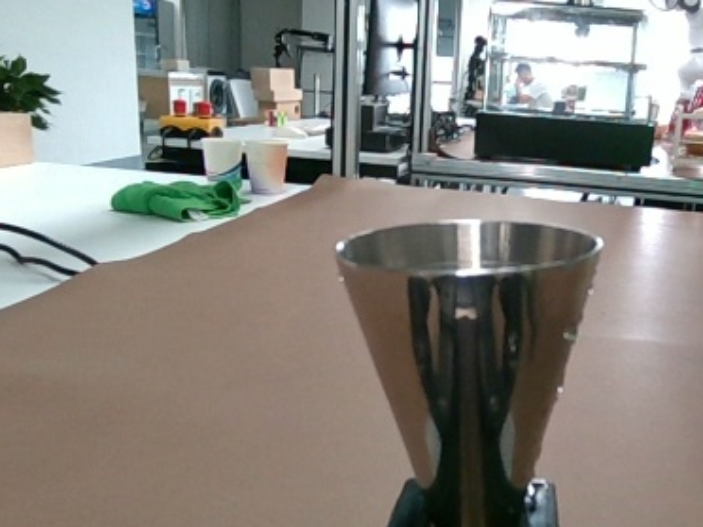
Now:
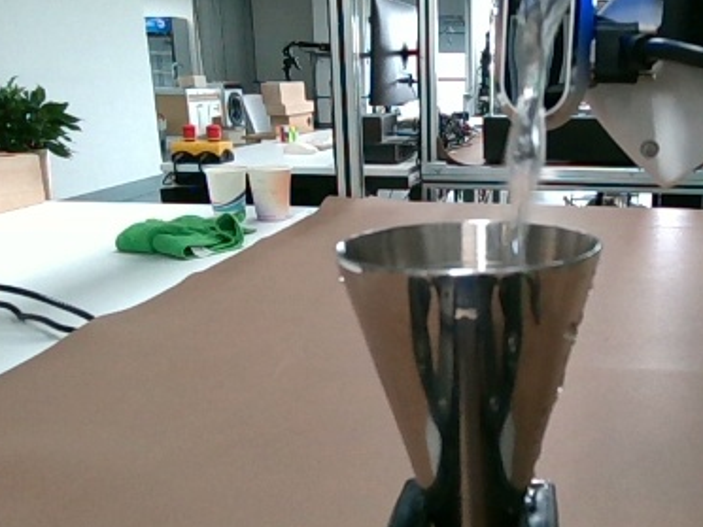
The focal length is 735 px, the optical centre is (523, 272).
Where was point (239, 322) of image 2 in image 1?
[241, 277]
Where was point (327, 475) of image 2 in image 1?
[340, 408]
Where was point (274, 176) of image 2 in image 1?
[271, 149]
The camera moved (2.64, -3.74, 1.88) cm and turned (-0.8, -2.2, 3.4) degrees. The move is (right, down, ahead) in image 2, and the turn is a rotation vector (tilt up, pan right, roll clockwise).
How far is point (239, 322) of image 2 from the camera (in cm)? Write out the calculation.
Same point in image 1: (241, 277)
Lens distortion: small
Corrected for the turn = (241, 277) rotated by (0.8, 2.2, -3.4) degrees = (273, 282)
Parallax in y = 282 - 322 = -40 px
Pixels from centre = 282 - 272 = 10 px
Depth = (focal length * move down - pixels from centre * move ahead) / parallax = (735 * (-3.74) - 10 * 1.88) / (-40) = (-2748.9 - 18.8) / (-40) = -2767.7 / (-40) = 69.2 cm
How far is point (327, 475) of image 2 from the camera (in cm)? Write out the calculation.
Same point in image 1: (340, 408)
Lens distortion: small
Corrected for the turn = (340, 408) rotated by (0.8, 2.2, -3.4) degrees = (378, 406)
Parallax in y = 406 - 475 = -69 px
Pixels from centre = 406 - 272 = 134 px
Depth = (focal length * move down - pixels from centre * move ahead) / parallax = (735 * (-3.74) - 134 * 1.88) / (-69) = (-2748.9 - 251.92) / (-69) = -3000.82 / (-69) = 43.5 cm
